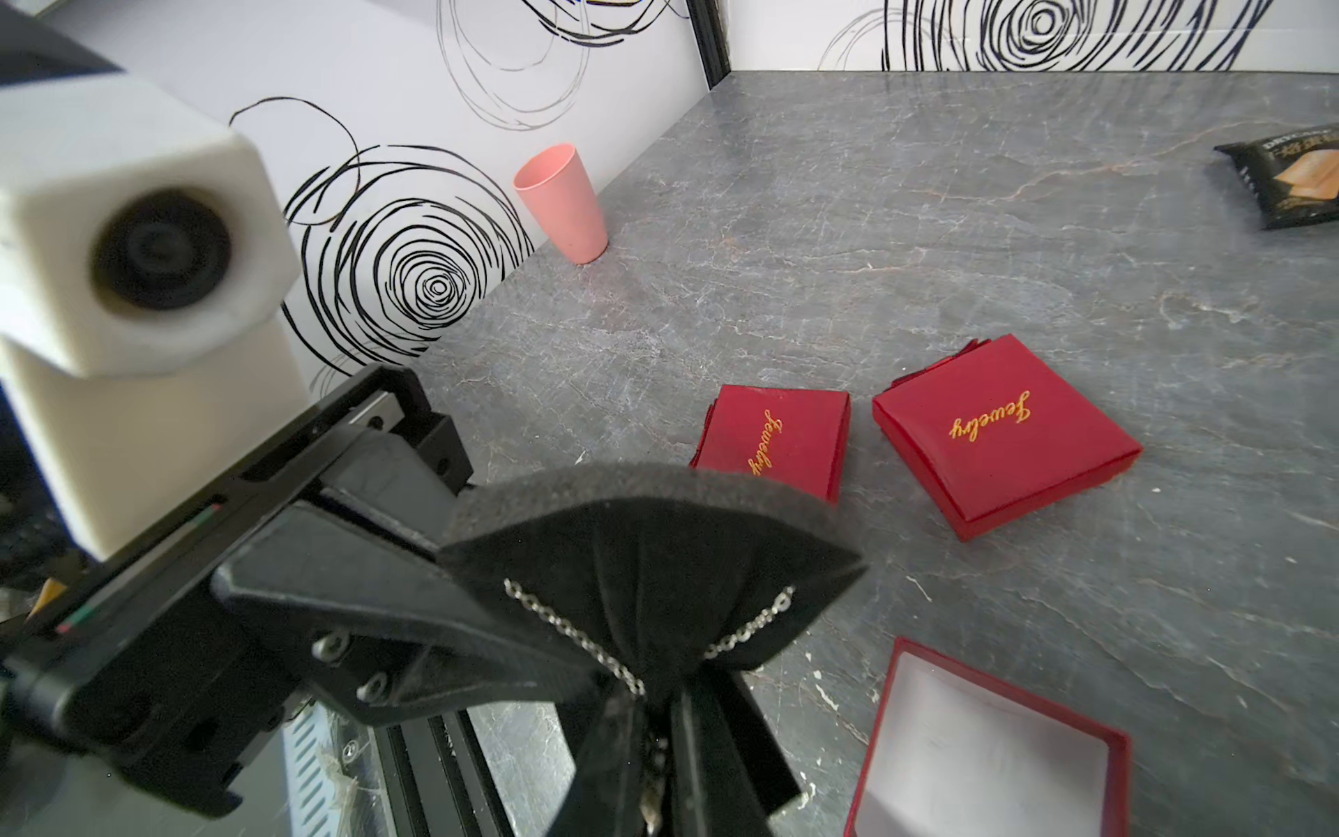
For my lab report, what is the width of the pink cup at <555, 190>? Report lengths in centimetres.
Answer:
approx. 6.9 centimetres
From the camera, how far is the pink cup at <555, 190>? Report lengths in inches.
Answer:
approx. 19.0 inches
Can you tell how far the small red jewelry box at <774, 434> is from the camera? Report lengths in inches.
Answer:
approx. 11.7 inches
